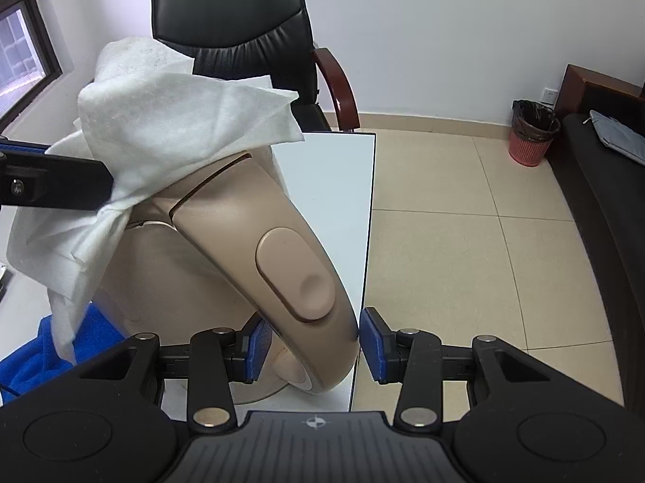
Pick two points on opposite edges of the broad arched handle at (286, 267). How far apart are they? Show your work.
Physical size ≈ 3.4 cm
Endpoints: (246, 298), (320, 243)
Size in the image = √((320 - 246)² + (298 - 243)²) = 92 px
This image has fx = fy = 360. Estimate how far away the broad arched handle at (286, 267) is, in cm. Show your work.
Depth = focal length × physical size / size in the image = 360 × 3.4 / 92 = 13.3 cm
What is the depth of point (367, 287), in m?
1.196
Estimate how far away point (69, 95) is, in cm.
137.4
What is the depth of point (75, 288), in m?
0.104
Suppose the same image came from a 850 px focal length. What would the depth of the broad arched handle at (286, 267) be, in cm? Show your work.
Depth = focal length × physical size / size in the image = 850 × 3.4 / 92 = 31.4 cm
